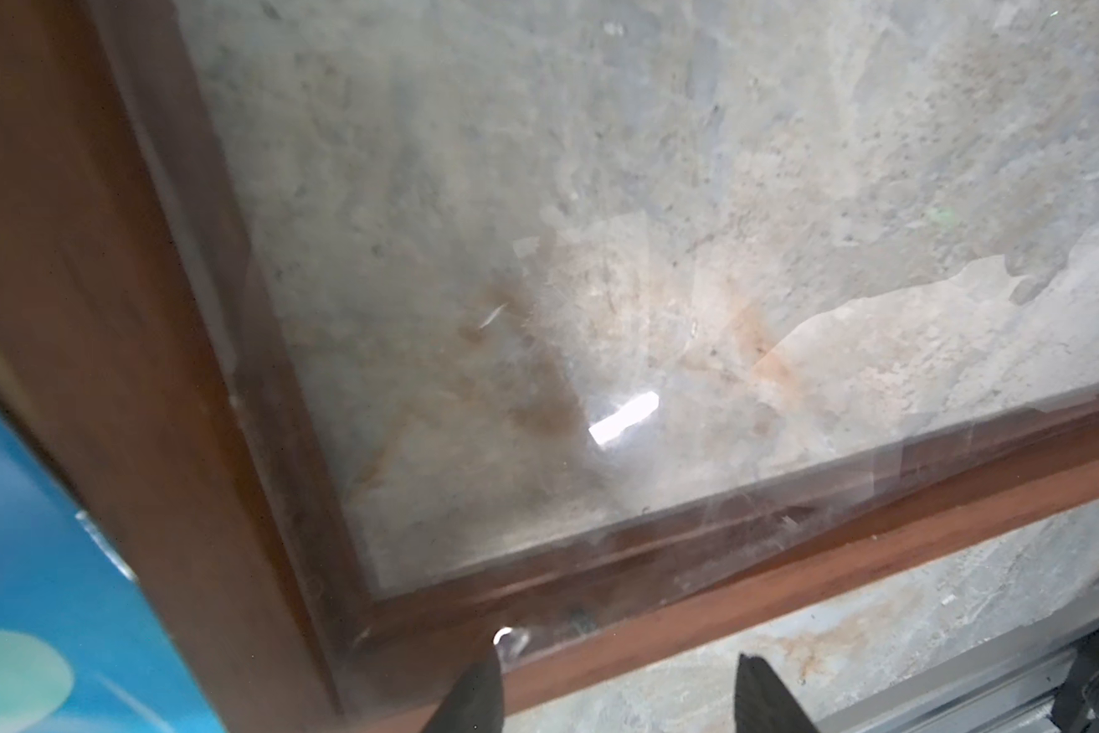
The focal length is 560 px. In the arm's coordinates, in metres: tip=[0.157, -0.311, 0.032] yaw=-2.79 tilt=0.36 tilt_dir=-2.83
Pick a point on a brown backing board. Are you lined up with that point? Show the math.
Brown backing board: pixel (53, 203)
Where the gripper would land: (594, 622)
Gap right in the image ≈ -0.051 m
Gap up in the image ≈ 0.077 m
Image right, in the arm's axes = (cos(yaw), sin(yaw)) = (cos(-2.79), sin(-2.79)) = (-0.939, -0.344)
Image up, in the arm's axes = (-sin(yaw), cos(yaw)) = (0.344, -0.939)
Move = gap right · image right + gap up · image up = -0.051 · (-0.939, -0.344) + 0.077 · (0.344, -0.939) = (0.074, -0.055) m
New position = tip + move = (0.157, -0.311) + (0.074, -0.055) = (0.231, -0.366) m
Distance to move = √(0.074² + (-0.055)²) = 0.092 m
Lined up (within 0.02 m)? 0.092 ≥ 0.02, so no
